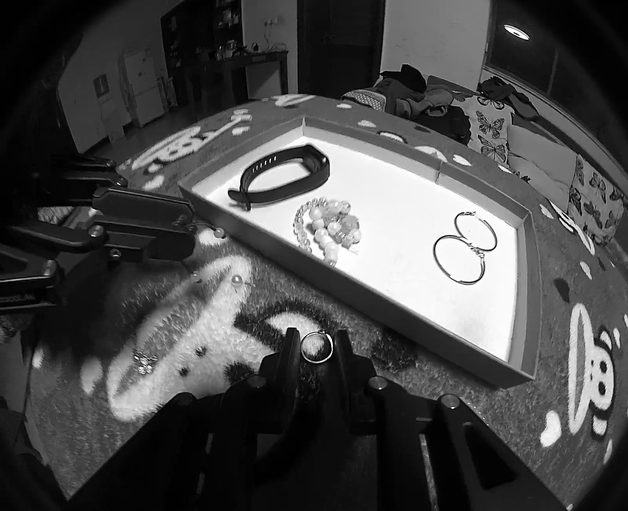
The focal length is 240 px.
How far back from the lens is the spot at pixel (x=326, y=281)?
12.9 centimetres

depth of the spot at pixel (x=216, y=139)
28.1 centimetres

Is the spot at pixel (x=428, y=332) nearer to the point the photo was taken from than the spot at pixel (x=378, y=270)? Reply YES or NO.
YES

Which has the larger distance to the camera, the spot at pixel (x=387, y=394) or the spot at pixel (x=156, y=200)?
The spot at pixel (x=156, y=200)

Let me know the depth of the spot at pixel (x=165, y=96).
247.7 centimetres

